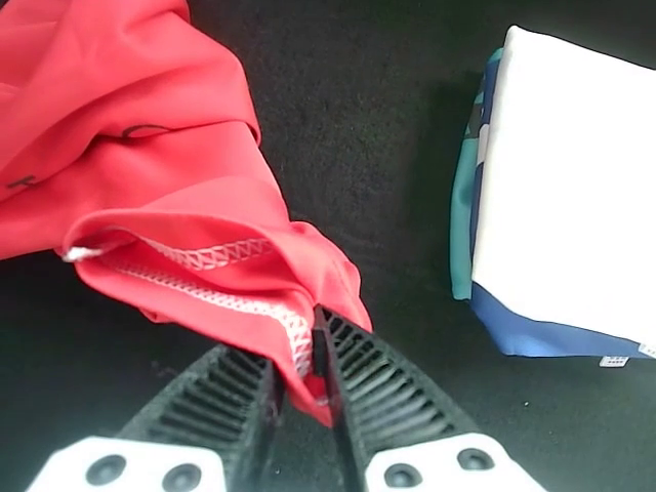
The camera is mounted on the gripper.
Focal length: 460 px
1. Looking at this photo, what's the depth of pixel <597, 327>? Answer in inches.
8.3 inches
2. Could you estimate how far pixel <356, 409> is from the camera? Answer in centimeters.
9.0 centimeters
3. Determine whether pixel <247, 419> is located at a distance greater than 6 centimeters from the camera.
yes
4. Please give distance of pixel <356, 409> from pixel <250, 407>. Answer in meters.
0.021 meters
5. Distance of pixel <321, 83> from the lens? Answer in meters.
0.266 meters
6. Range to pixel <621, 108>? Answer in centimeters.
23.8 centimeters
